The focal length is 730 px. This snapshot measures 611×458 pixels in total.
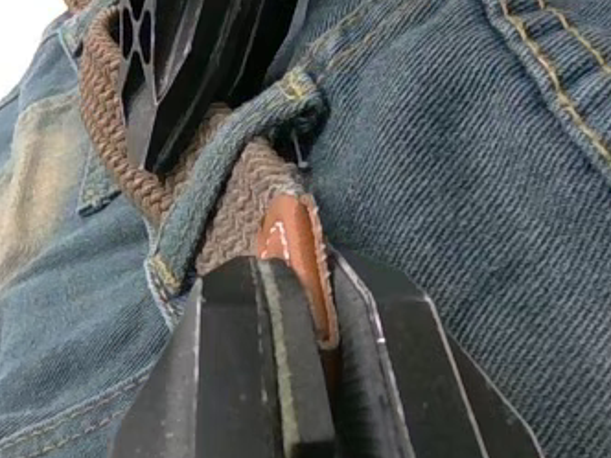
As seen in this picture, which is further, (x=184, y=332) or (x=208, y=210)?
(x=208, y=210)

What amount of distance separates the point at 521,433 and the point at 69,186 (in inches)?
9.33

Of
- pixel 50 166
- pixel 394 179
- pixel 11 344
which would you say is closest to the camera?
pixel 394 179

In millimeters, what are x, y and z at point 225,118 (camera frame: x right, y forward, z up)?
(-18, 157, 24)

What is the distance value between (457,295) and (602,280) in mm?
20

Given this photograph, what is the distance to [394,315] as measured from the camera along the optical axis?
0.07 metres

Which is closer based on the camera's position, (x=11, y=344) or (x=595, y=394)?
(x=595, y=394)

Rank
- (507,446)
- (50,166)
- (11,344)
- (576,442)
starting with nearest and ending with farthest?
(507,446) < (576,442) < (11,344) < (50,166)

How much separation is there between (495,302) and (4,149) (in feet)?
0.98

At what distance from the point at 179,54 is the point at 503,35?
0.07m

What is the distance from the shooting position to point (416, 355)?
0.07 metres

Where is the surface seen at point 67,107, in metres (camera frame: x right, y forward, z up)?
(-0.105, 0.313, 0.053)

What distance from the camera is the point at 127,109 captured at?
0.608 feet

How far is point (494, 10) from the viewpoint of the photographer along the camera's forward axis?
5.13 inches

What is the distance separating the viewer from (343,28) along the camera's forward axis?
0.15 metres

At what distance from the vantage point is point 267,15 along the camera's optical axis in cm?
16.3

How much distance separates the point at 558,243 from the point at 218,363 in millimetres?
61

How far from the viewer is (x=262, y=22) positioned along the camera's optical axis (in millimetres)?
162

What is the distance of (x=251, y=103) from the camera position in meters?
0.15

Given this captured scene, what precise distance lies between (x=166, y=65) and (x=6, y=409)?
12.0 cm

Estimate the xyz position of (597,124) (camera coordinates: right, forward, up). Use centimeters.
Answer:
(4.3, 11.1, 1.5)

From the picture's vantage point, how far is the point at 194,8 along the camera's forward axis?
0.499ft
